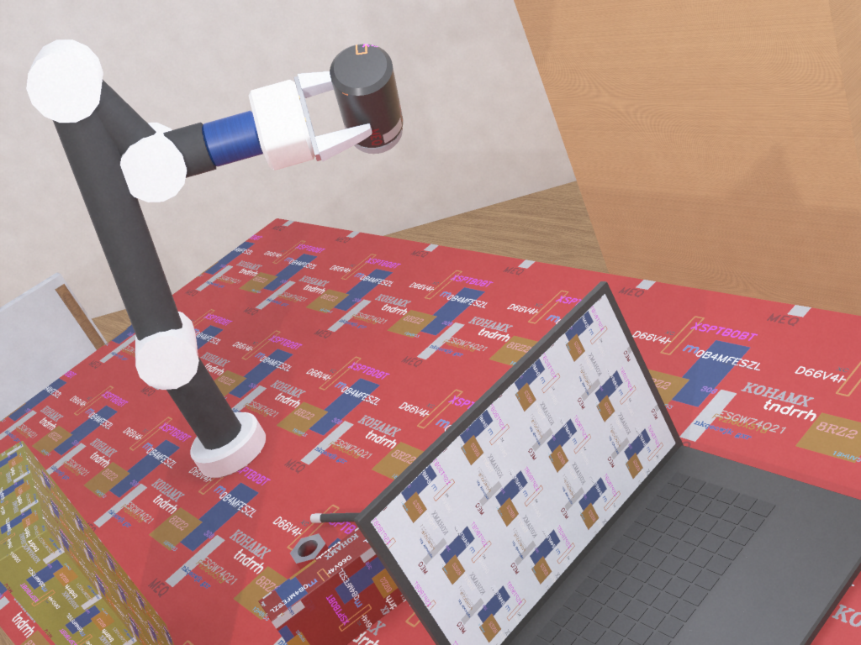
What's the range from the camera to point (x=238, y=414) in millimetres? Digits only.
1392
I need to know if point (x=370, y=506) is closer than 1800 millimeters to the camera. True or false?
true
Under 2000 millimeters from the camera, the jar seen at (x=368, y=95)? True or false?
true
